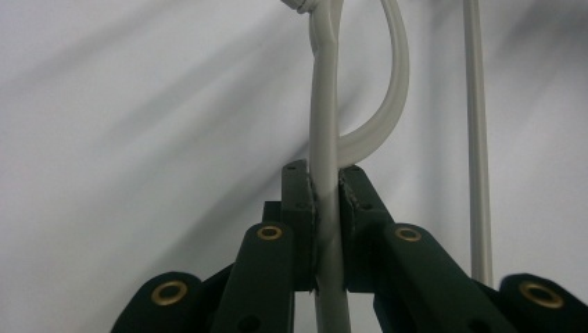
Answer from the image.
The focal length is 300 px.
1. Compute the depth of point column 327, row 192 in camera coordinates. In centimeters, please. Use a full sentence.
Point column 327, row 192 appears at a camera distance of 8.1 cm.
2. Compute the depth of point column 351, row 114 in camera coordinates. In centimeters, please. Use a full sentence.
Point column 351, row 114 appears at a camera distance of 17.8 cm.
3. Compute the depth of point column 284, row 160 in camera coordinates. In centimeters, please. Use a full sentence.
Point column 284, row 160 appears at a camera distance of 16.2 cm.
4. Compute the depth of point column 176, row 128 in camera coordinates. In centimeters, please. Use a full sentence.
Point column 176, row 128 appears at a camera distance of 16.2 cm.
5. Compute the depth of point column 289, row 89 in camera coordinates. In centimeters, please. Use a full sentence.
Point column 289, row 89 appears at a camera distance of 18.0 cm.
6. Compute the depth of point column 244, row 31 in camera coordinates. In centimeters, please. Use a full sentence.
Point column 244, row 31 appears at a camera distance of 19.4 cm.
